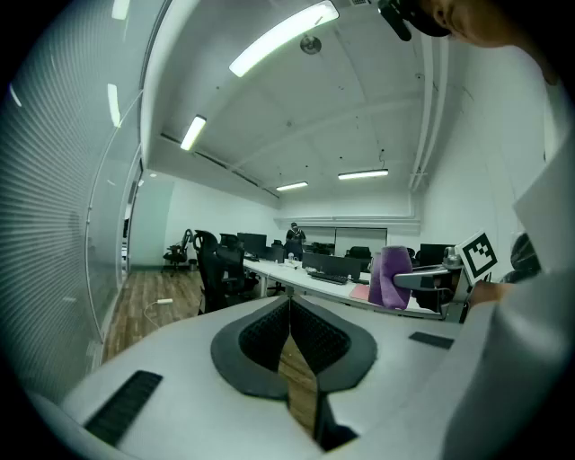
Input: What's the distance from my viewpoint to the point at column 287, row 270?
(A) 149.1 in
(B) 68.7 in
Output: (B) 68.7 in
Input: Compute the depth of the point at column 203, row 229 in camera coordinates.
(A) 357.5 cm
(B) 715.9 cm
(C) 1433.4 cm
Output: (A) 357.5 cm
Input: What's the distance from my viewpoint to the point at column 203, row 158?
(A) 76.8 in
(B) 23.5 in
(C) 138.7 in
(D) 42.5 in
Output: (C) 138.7 in
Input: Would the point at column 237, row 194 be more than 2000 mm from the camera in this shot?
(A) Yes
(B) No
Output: (A) Yes
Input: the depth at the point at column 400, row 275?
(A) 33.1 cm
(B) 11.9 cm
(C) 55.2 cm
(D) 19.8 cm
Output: (D) 19.8 cm
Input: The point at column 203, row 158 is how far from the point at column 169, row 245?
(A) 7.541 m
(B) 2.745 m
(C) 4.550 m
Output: (B) 2.745 m
